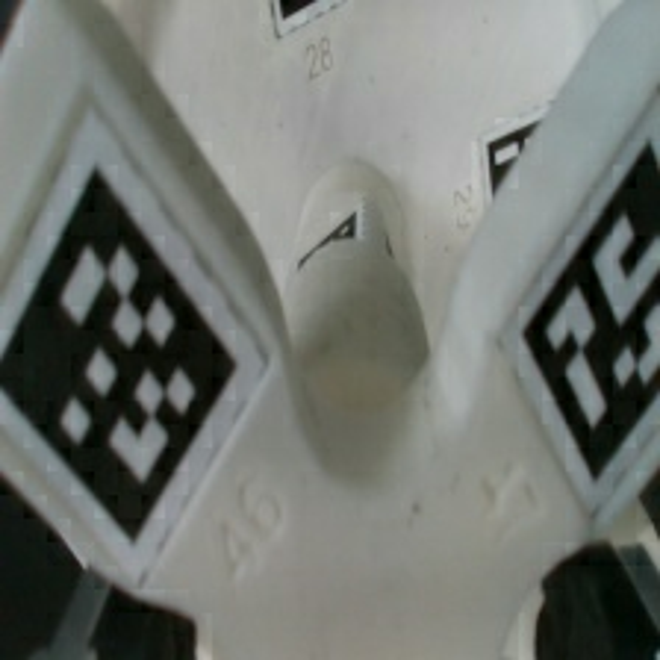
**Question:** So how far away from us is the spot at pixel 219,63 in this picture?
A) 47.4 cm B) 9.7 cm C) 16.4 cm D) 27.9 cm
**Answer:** C) 16.4 cm

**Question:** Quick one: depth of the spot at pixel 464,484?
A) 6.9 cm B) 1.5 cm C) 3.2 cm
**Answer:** A) 6.9 cm

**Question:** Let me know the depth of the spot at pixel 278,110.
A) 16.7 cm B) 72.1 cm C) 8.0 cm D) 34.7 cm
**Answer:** A) 16.7 cm

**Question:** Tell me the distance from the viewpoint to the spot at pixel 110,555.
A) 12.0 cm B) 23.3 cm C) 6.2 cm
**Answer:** C) 6.2 cm

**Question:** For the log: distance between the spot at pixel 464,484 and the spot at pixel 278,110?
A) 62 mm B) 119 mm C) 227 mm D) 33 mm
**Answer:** B) 119 mm

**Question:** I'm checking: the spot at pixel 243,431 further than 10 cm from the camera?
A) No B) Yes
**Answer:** A) No

